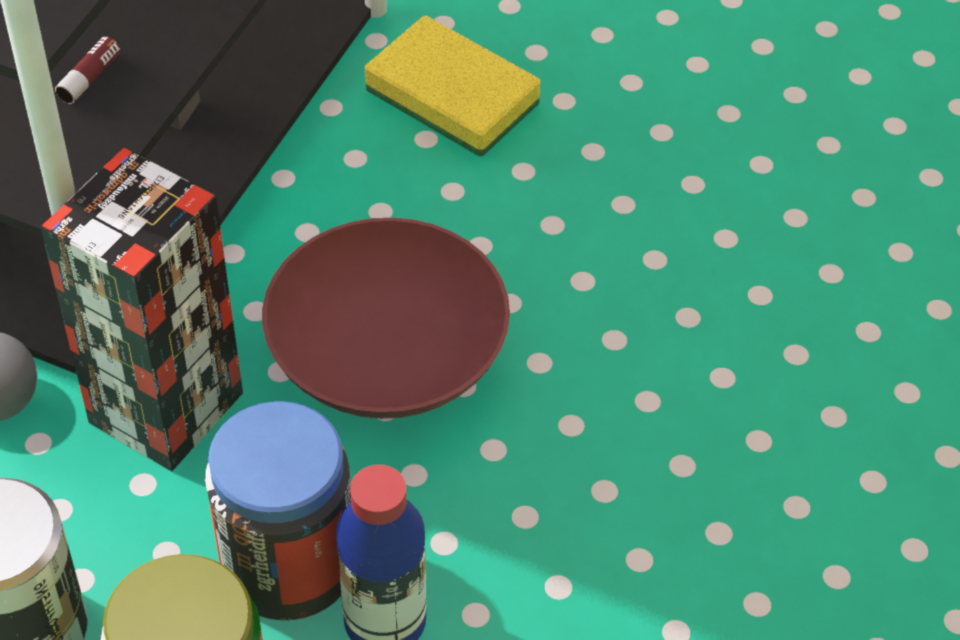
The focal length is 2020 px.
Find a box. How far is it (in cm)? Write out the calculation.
Pixel: (146, 306)
Opposite edges: (66, 329), (228, 290)
Size in pixels = √((228 - 66)² + (329 - 290)²) = 167 px
Physical size ≈ 9.8 cm
Depth = focal length × physical size / size in pixels = 2020 × 9.8 / 167 = 118.5 cm
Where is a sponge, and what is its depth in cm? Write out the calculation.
Pixel: (452, 85)
Opposite edges: (388, 47), (517, 122)
Size in pixels = √((517 - 388)² + (122 - 47)²) = 149 px
Physical size ≈ 11.1 cm
Depth = focal length × physical size / size in pixels = 2020 × 11.1 / 149 = 150.5 cm
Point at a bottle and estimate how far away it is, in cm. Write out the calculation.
Pixel: (382, 559)
Opposite edges: (338, 554), (424, 551)
Size in pixels = √((424 - 338)² + (554 - 551)²) = 86 px
Physical size ≈ 4.7 cm
Depth = focal length × physical size / size in pixels = 2020 × 4.7 / 86 = 110.4 cm
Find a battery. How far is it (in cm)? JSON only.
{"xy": [87, 70], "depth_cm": 125.3}
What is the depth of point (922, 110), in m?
1.457
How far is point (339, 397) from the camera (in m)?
1.280
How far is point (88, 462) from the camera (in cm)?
126.1
